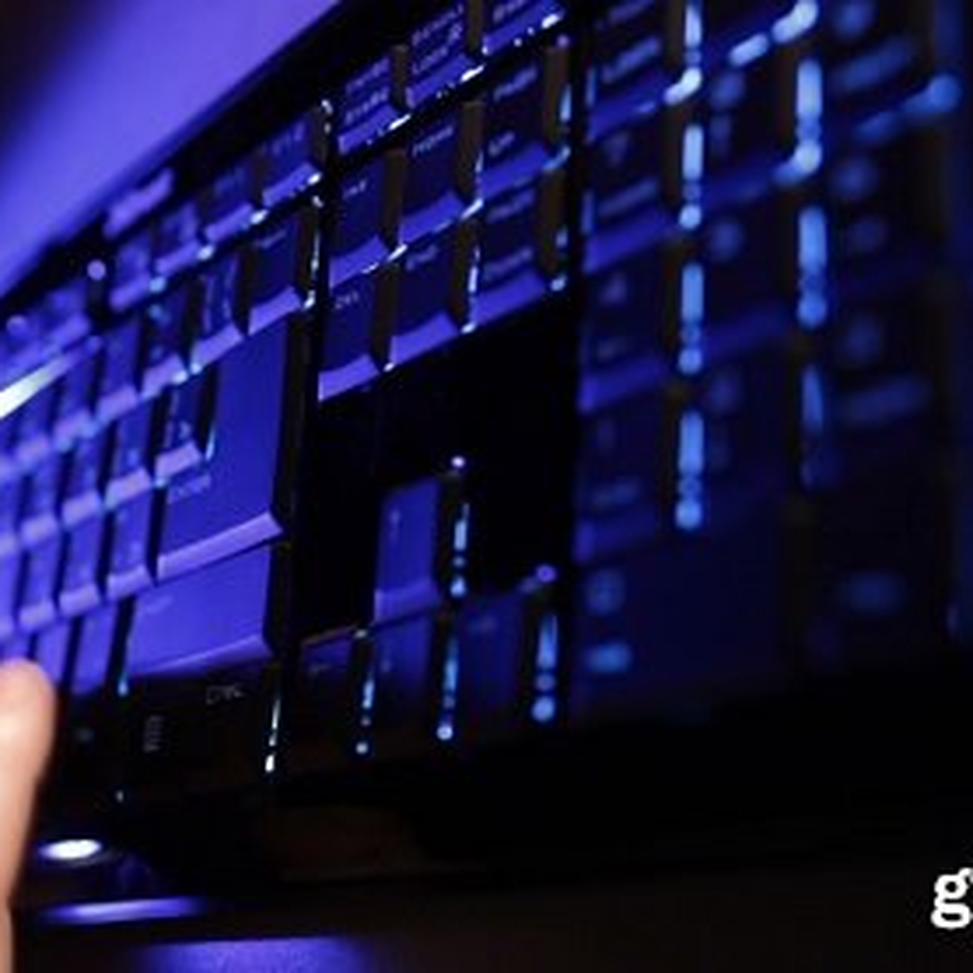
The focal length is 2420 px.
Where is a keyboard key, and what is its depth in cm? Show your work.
Position in the image: (239, 456)
Endpoints: (190, 568), (292, 320)
Size in the image = sqrt((292 - 190)**2 + (568 - 320)**2) = 268 px
Real size ~ 3.6 cm
Depth = focal length * real size / size in the image = 2420 * 3.6 / 268 = 32.5 cm
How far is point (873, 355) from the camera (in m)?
0.24
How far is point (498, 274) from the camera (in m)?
0.29
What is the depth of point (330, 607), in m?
0.30
